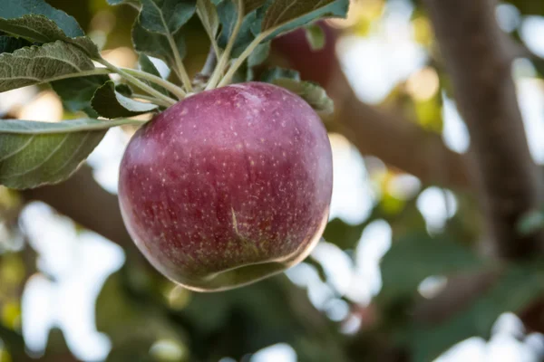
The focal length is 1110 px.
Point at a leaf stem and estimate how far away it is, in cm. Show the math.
Location: (137, 81)
Edge pixels: (97, 60), (175, 103)
Apparent size = sqrt((175 - 97)**2 + (103 - 60)**2) = 89 px
True size ~ 3.3 cm
Depth = focal length * true size / apparent size = 1110 * 3.3 / 89 = 41.2 cm
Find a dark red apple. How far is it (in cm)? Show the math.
Location: (228, 185)
Edge pixels: (137, 243), (322, 126)
Apparent size = sqrt((322 - 137)**2 + (243 - 126)**2) = 219 px
True size ~ 8.1 cm
Depth = focal length * true size / apparent size = 1110 * 8.1 / 219 = 41.1 cm
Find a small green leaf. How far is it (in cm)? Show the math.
Location: (117, 103)
Edge pixels: (92, 97), (155, 109)
Apparent size = sqrt((155 - 92)**2 + (109 - 97)**2) = 64 px
True size ~ 2.3 cm
Depth = focal length * true size / apparent size = 1110 * 2.3 / 64 = 39.9 cm
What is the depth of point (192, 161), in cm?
40.4
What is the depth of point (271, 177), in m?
0.41
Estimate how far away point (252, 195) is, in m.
0.41
